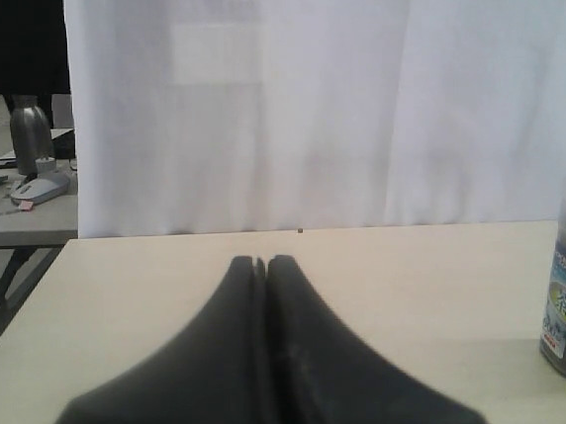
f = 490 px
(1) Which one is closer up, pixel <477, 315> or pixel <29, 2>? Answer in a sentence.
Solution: In the depth comparison of pixel <477, 315> and pixel <29, 2>, the closer one is pixel <477, 315>.
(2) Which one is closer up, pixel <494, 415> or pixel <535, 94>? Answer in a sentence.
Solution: In the depth comparison of pixel <494, 415> and pixel <535, 94>, the closer one is pixel <494, 415>.
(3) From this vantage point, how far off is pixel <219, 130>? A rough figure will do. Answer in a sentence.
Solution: The distance between the camera and pixel <219, 130> comes out to 67cm.
